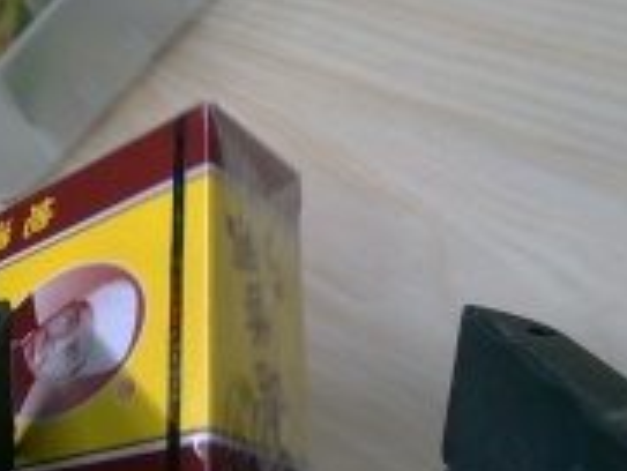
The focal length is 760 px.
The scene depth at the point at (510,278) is 188 millimetres.
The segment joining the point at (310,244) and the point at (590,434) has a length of 143 millimetres.
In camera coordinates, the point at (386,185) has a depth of 217 millimetres.
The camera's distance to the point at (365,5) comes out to 263 millimetres.
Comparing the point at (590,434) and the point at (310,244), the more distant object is the point at (310,244).
